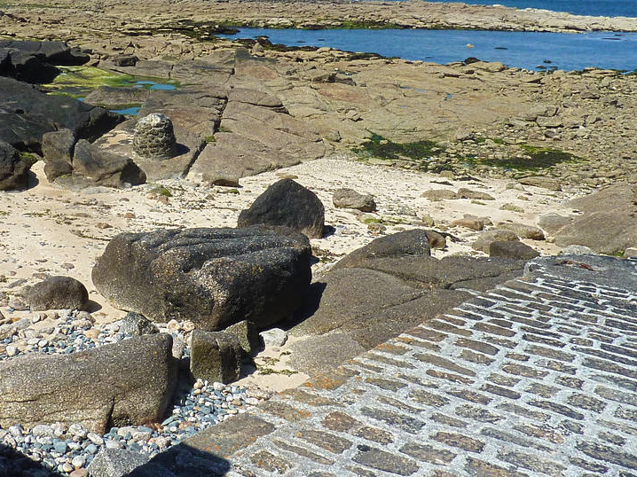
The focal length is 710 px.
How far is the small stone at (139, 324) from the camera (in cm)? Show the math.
Endpoints: (120, 331), (156, 327)
Real size ≈ 32.9 cm
Size in pixels = √((156 − 120)² + (331 − 327)²) = 36 px
Depth = focal length × real size / size in pixels = 710 × 32.9 / 36 = 648.9 cm
